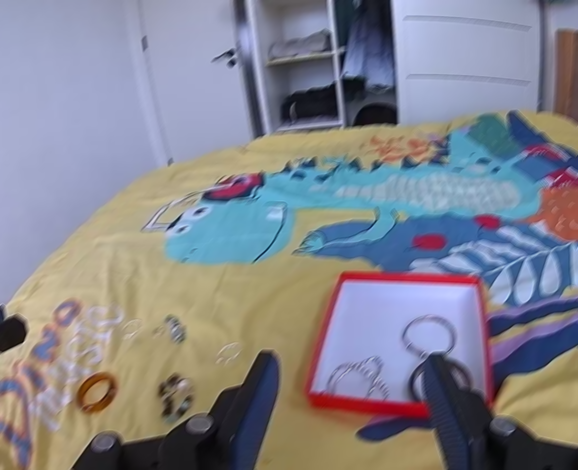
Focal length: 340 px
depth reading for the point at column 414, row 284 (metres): 0.45
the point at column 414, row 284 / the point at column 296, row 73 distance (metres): 1.81
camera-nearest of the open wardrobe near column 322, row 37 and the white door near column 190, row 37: open wardrobe
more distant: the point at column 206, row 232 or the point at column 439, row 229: point at column 206, row 232
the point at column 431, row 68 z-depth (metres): 1.34
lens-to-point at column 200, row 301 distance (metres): 0.56
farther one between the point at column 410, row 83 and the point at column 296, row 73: point at column 296, row 73
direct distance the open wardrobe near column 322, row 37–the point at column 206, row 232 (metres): 1.36
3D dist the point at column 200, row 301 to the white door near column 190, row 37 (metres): 2.05
